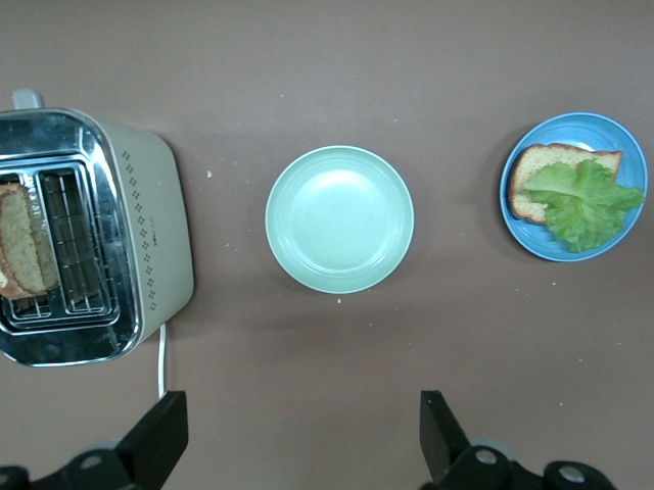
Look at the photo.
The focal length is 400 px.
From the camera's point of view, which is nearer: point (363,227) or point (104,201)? point (104,201)
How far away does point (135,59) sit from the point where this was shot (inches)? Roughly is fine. 20 inches
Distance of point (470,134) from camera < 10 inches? no
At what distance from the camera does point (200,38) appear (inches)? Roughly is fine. 20 inches
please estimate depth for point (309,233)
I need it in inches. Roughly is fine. 22 inches
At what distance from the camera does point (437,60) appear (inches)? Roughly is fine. 21 inches
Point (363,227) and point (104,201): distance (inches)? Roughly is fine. 12 inches
